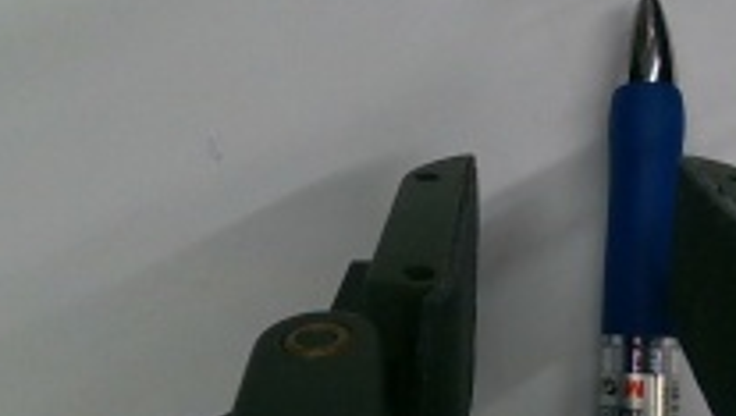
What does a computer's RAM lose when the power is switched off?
The data stored in it

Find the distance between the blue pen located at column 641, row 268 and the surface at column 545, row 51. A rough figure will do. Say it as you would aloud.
four centimetres

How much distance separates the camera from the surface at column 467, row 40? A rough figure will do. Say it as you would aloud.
twelve centimetres

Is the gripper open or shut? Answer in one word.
Open

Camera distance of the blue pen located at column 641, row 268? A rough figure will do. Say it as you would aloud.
eleven centimetres

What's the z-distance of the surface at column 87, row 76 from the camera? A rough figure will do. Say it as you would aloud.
twelve centimetres

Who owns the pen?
I can't tell from the photo who owns it.

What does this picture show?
A close-up from a robot or hand-held gripper shows its dark jaws on either side of a pen with a blue grip, against a plain pale surface.

